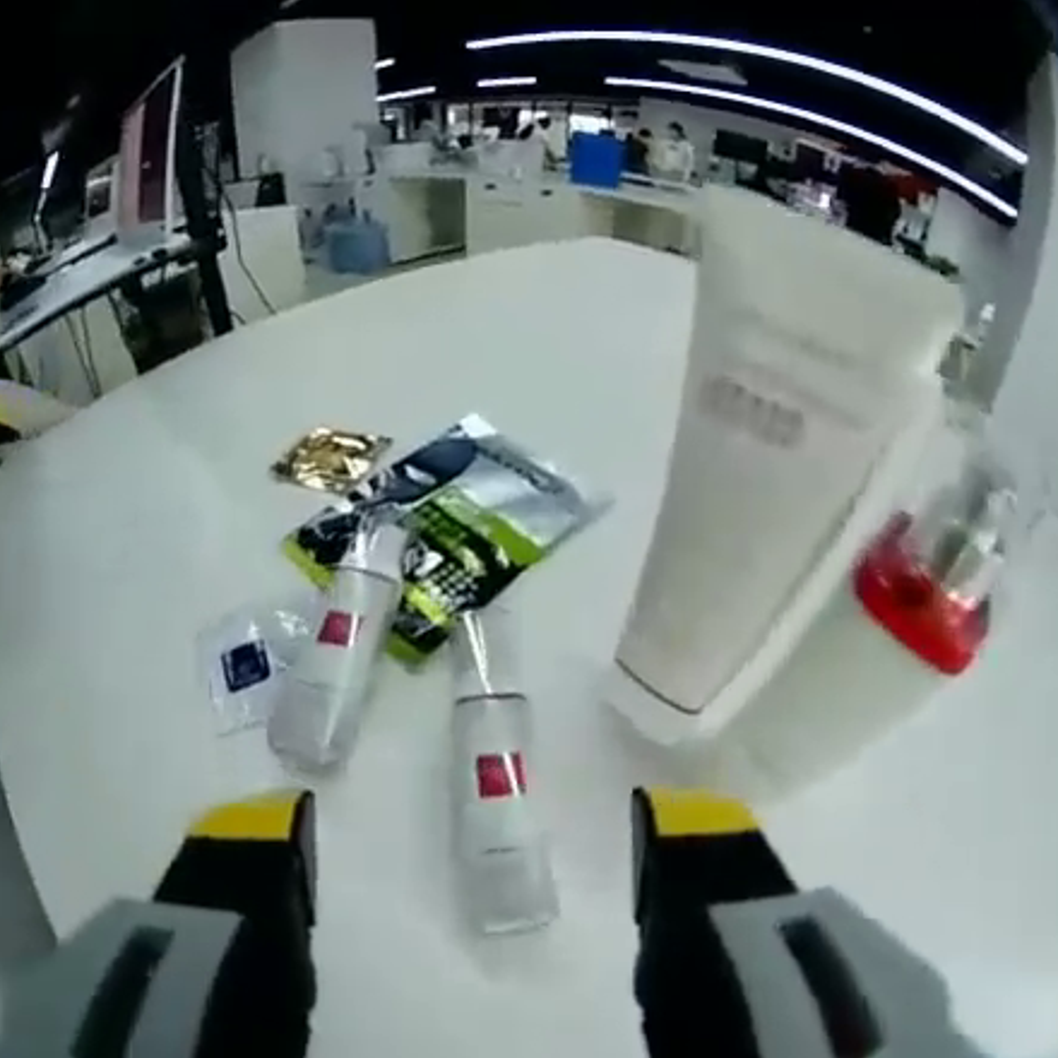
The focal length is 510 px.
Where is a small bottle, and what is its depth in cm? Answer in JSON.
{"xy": [316, 722], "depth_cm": 16.6}
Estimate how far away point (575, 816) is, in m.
0.168
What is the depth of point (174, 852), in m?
0.151
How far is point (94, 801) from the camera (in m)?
0.159
